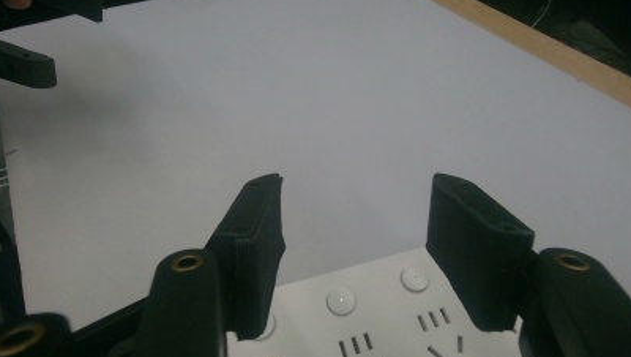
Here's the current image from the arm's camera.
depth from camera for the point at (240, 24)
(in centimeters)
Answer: 41.7 centimeters
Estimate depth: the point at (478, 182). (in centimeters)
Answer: 27.2 centimeters
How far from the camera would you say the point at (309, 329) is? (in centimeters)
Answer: 16.8 centimeters
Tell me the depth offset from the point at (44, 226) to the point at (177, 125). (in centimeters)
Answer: 6.7 centimeters
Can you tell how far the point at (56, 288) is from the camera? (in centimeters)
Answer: 20.9 centimeters
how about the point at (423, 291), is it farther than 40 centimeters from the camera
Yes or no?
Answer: no
